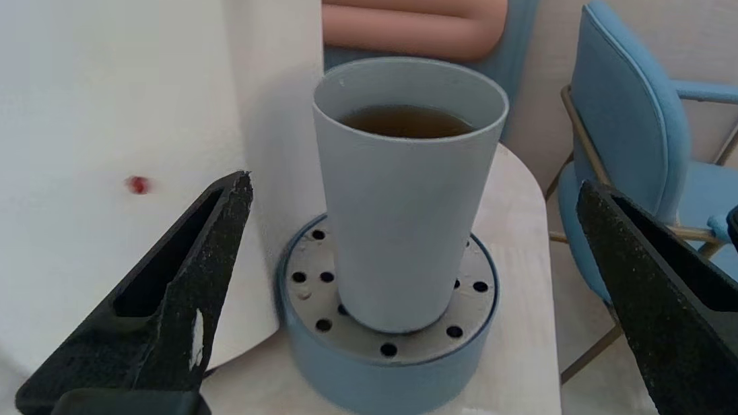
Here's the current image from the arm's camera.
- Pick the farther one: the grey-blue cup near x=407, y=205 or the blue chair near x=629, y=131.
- The blue chair
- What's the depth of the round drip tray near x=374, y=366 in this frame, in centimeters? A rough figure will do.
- 23 centimetres
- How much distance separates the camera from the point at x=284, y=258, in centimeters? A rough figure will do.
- 26 centimetres
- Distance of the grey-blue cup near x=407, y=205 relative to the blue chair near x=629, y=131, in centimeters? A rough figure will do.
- 62 centimetres
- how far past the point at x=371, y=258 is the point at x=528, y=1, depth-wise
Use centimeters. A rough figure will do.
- 75 centimetres
